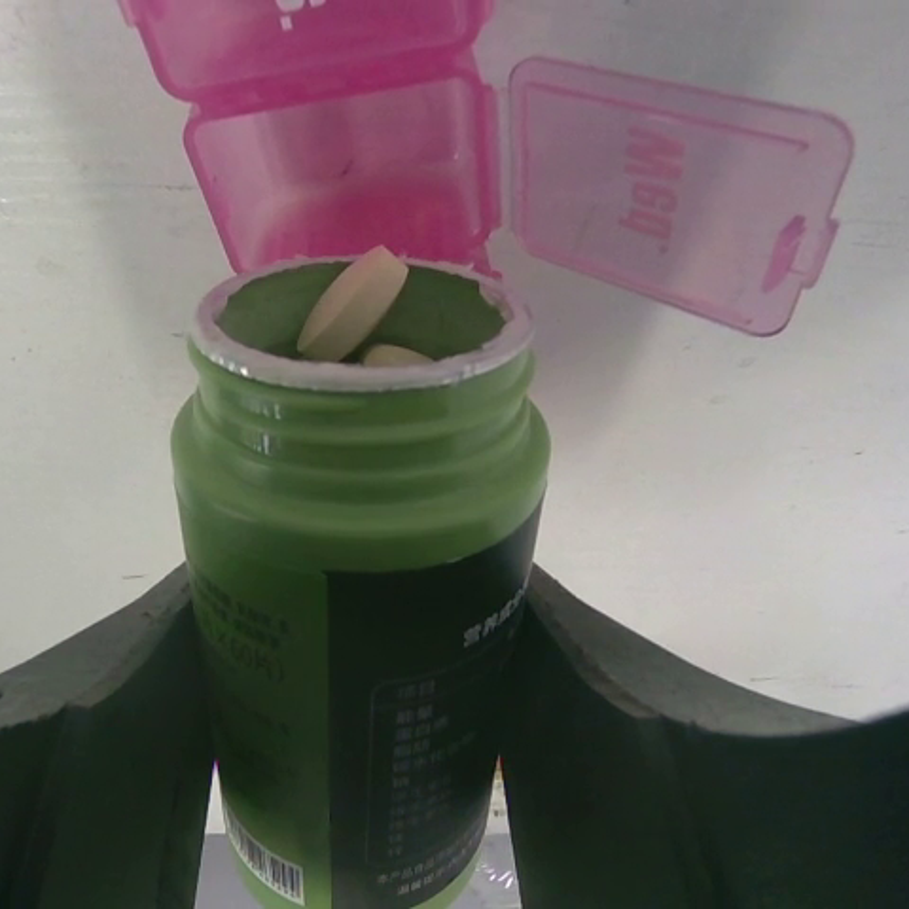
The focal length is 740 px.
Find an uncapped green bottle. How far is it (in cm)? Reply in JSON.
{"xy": [355, 548], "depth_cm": 8.1}
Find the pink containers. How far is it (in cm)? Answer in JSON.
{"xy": [324, 178], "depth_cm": 10.7}
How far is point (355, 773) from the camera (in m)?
0.101
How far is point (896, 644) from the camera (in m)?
0.290
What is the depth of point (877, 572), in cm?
24.0
